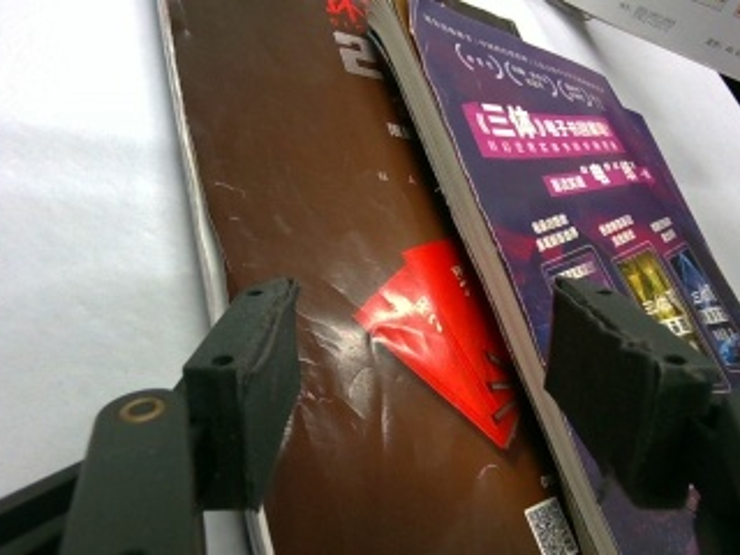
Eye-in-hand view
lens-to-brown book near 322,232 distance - 153 mm.
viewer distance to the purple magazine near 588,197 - 218 mm.
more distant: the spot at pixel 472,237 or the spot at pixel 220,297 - The spot at pixel 472,237.
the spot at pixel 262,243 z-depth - 141 mm.
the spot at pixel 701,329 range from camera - 219 mm.
